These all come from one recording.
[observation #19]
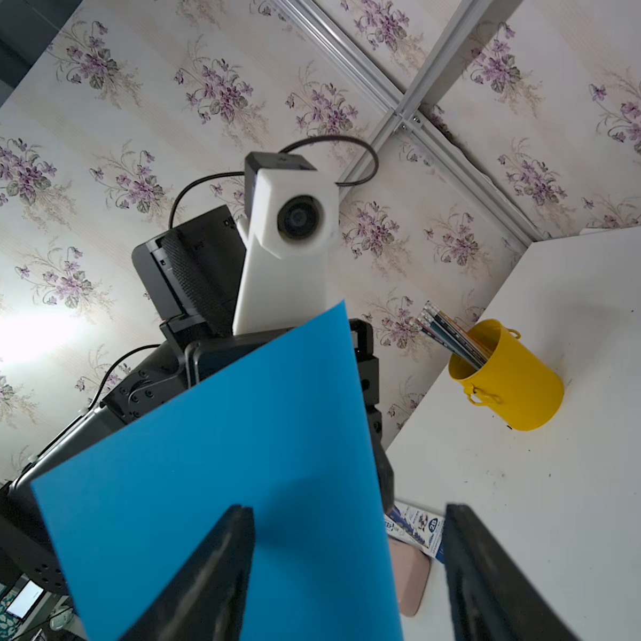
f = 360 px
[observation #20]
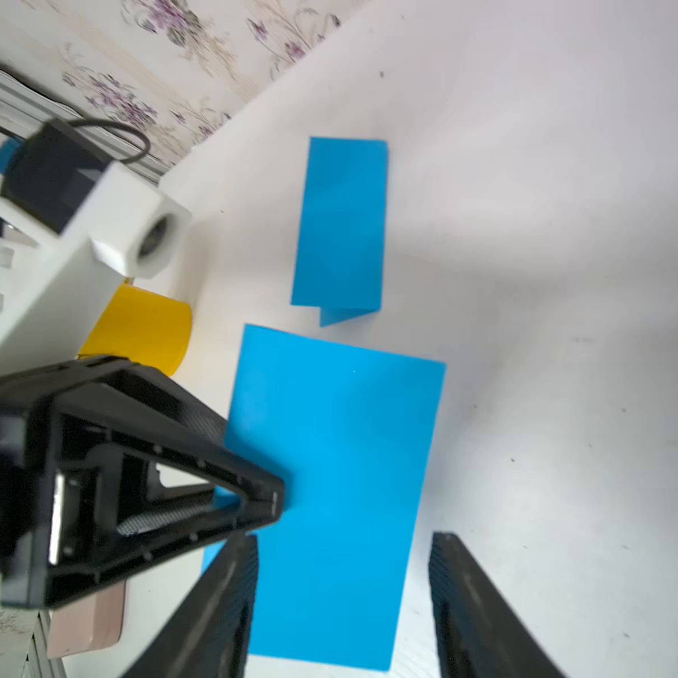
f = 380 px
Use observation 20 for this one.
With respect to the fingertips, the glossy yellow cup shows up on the left side of the frame.
